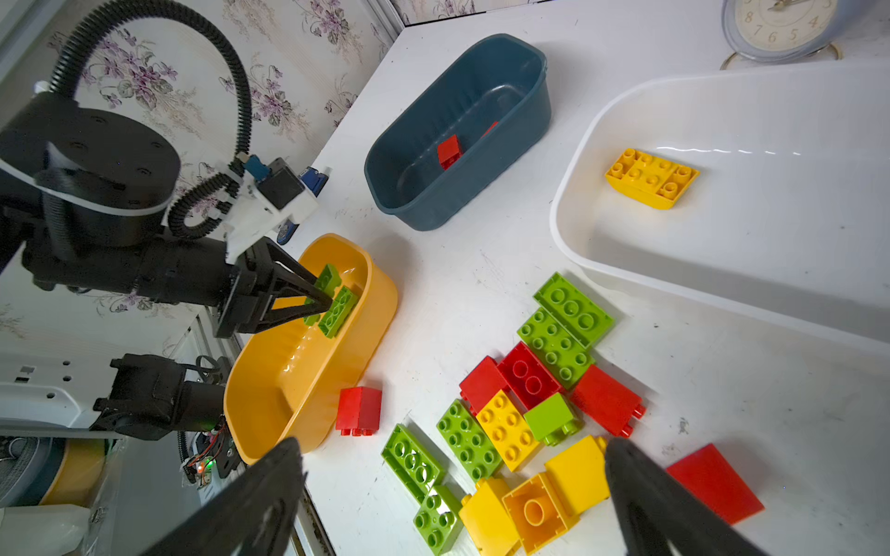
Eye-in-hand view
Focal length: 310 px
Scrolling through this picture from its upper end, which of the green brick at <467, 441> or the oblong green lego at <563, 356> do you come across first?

the oblong green lego

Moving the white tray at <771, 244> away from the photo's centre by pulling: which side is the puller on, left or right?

right

